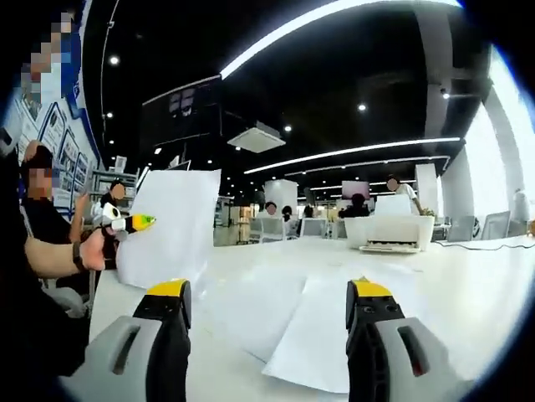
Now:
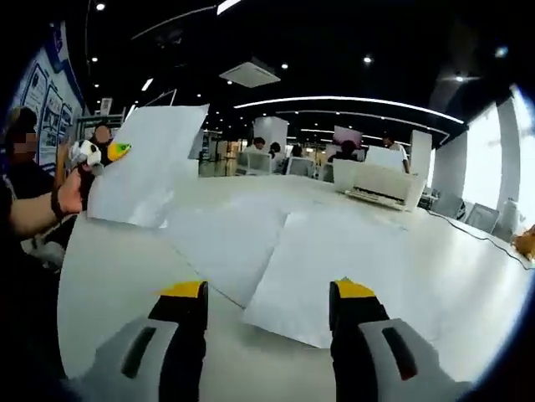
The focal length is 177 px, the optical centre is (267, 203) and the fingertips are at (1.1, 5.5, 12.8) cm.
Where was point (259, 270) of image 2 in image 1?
[281, 332]
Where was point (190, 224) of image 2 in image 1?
[217, 295]
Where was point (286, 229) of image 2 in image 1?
[305, 294]
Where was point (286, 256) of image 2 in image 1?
[306, 318]
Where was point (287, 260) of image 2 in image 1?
[307, 321]
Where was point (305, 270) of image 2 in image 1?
[324, 329]
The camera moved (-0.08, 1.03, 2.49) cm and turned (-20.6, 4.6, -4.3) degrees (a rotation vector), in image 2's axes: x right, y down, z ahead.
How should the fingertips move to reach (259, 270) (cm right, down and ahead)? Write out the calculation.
In image 1: (281, 332)
Lens distortion: too large to triangulate
Depth ≈ 17.3 cm
Right of the camera ≈ -0.9 cm
Down from the camera ≈ 6.8 cm
Offset = (right, down, depth) − fingertips = (-0.9, 6.8, 17.3) − (1.1, 5.5, 12.8) = (-2.0, 1.3, 4.5) cm
Would closing now pinch that exact spot? no
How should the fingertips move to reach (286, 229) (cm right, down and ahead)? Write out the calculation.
In image 1: (305, 294)
Lens distortion: too large to triangulate
Depth ≈ 28.7 cm
Right of the camera = (x − centre x) × depth / focal length = (286 − 267) × 28.7 / 177 = 3.1 cm
Down from the camera = (y − centre y) × depth / focal length = (229 − 203) × 28.7 / 177 = 4.2 cm
Offset = (right, down, depth) − fingertips = (3.1, 4.2, 28.7) − (1.1, 5.5, 12.8) = (2.0, -1.3, 15.9) cm
Would closing now pinch that exact spot? no
